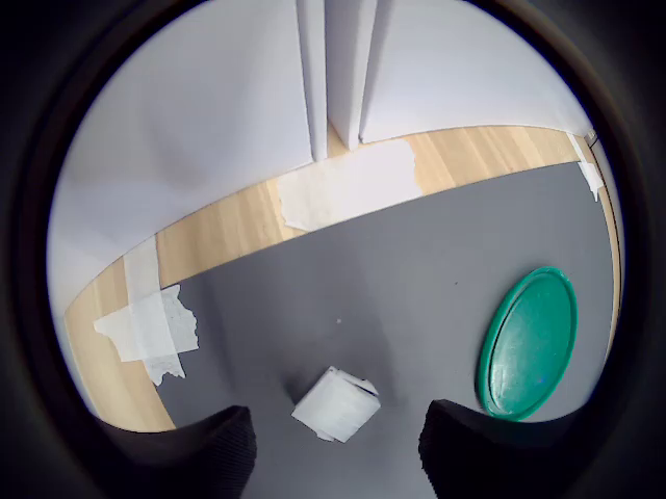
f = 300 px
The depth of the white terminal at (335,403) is 3.7 in.
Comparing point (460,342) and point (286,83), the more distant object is point (460,342).
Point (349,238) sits 4.6 in from the camera.
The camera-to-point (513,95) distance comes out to 3.5 in.
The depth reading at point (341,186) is 4.8 in.
